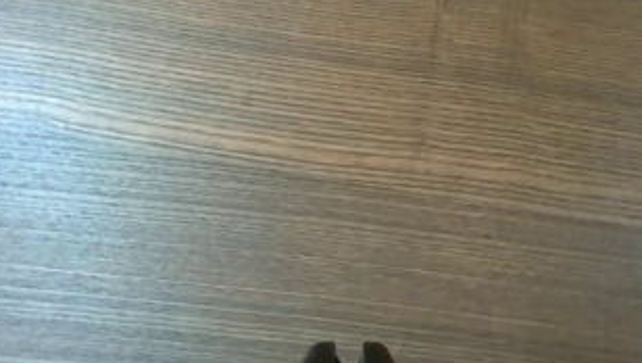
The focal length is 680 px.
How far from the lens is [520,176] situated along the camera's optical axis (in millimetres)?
285

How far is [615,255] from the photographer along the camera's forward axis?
27.9 centimetres

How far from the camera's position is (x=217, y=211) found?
286 mm

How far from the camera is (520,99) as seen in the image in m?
0.290

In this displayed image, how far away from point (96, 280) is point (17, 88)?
91 mm

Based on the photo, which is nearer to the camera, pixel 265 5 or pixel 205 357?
pixel 205 357

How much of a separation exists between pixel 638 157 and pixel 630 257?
43 millimetres

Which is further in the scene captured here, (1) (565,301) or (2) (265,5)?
(2) (265,5)

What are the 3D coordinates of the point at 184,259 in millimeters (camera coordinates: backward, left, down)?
(-284, 56, 32)

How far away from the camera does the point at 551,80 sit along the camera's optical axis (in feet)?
0.956

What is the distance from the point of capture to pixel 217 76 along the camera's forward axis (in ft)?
0.969

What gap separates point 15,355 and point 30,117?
0.321 feet

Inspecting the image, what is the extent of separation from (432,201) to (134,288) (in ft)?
0.419

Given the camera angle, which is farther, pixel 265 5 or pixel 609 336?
pixel 265 5

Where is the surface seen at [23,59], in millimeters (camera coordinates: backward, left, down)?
(-299, 129, -54)

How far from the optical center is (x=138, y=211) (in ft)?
0.942

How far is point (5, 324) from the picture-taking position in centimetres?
28.2

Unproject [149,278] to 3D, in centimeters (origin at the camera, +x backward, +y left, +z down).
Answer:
(-28.3, 7.0, 3.9)

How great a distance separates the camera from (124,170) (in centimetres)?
29.0

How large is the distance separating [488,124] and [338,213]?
0.076m

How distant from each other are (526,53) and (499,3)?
0.026 meters
